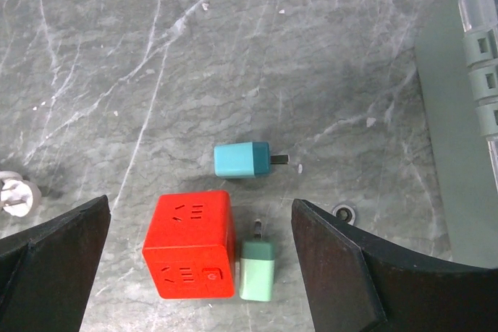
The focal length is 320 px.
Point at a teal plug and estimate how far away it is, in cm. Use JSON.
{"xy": [241, 160], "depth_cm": 25.2}
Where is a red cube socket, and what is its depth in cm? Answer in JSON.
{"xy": [191, 243], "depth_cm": 21.3}
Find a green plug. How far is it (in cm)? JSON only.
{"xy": [256, 270], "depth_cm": 24.1}
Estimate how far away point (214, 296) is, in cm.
23.5
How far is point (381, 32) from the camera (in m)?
0.286
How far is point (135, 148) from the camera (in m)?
0.311
